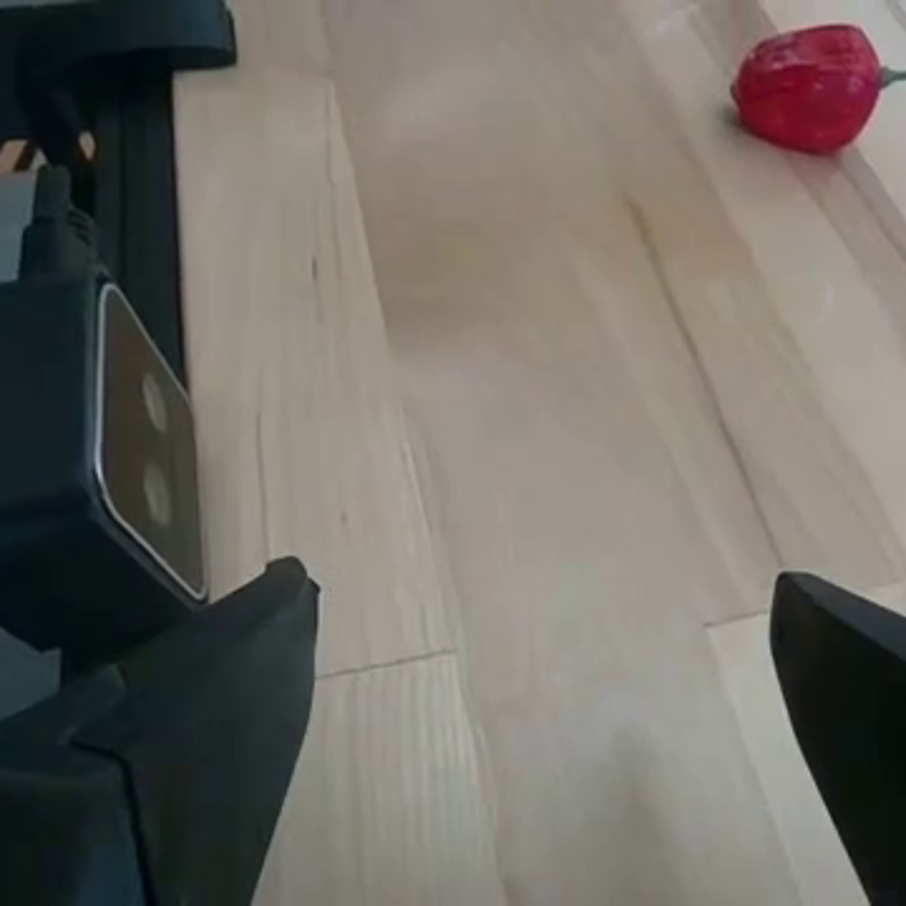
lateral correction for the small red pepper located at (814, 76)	right
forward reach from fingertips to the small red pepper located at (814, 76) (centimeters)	13
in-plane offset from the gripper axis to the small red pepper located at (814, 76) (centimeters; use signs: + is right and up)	7, 7
